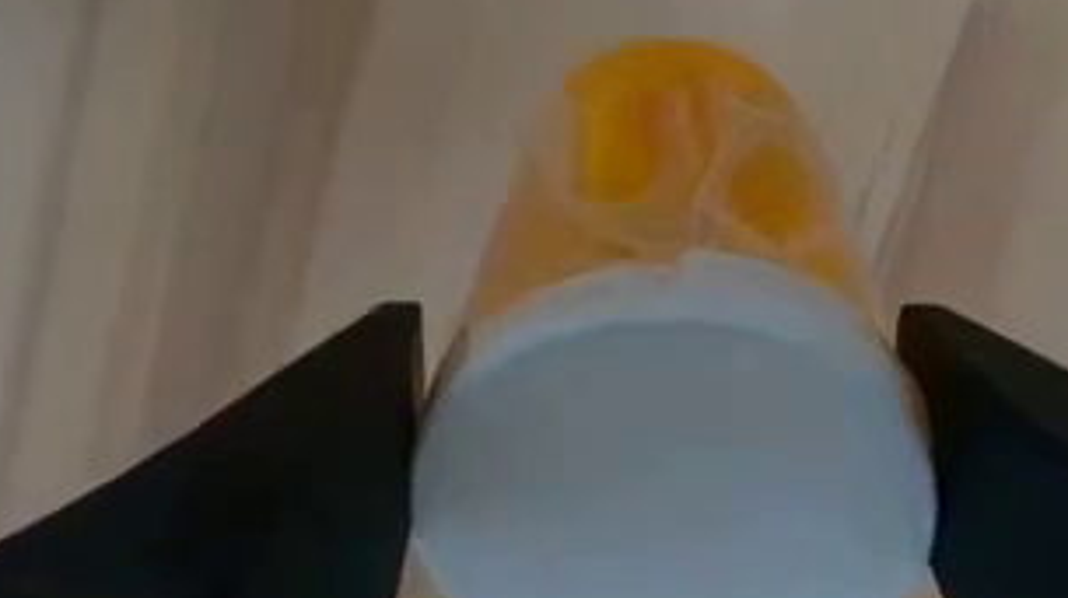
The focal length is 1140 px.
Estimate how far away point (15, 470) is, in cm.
22.7
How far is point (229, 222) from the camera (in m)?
0.219
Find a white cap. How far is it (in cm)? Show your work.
Location: (677, 487)
Endpoints: (418, 529), (921, 438)
Size in the image = √((921 − 418)² + (529 − 438)²) = 511 px
Actual size ≈ 4.3 cm
Distance = focal length × actual size ÷ size in the image = 1140 × 4.3 ÷ 511 = 9.6 cm
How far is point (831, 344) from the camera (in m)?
0.090
